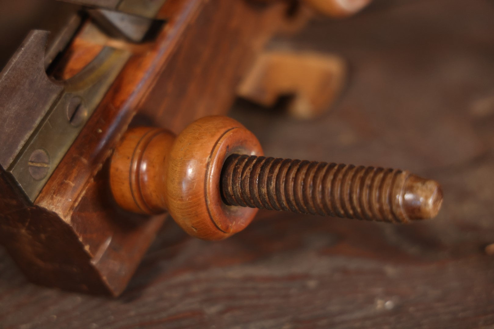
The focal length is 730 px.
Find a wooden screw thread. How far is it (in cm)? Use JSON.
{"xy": [328, 188], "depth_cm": 25.8}
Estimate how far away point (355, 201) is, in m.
0.254
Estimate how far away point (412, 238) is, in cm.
34.1
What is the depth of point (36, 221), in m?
0.279
